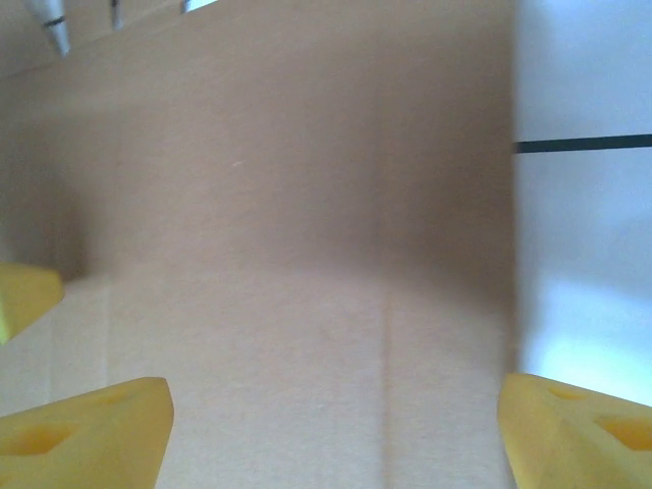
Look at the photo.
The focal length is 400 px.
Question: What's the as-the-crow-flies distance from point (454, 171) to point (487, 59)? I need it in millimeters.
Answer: The distance is about 41 millimeters.

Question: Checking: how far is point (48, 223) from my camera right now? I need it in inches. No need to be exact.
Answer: The depth is 10 inches.

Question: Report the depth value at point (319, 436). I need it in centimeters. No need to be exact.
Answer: Depth: 16 centimeters.

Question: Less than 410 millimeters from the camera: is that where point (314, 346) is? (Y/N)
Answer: Y

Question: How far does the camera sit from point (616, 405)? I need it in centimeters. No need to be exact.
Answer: The camera is 7 centimeters from point (616, 405).

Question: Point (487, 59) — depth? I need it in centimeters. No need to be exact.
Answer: Estimated at 14 centimeters.

